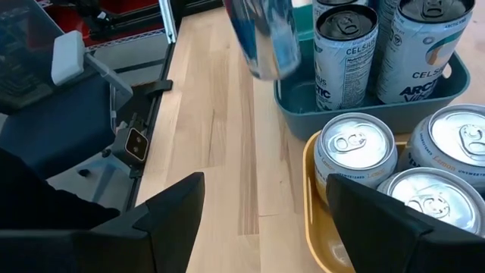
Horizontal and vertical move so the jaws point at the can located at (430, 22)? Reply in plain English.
Translate 14.3 centimeters right and 7.4 centimeters up.
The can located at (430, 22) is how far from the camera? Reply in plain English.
20.0 centimeters from the camera.
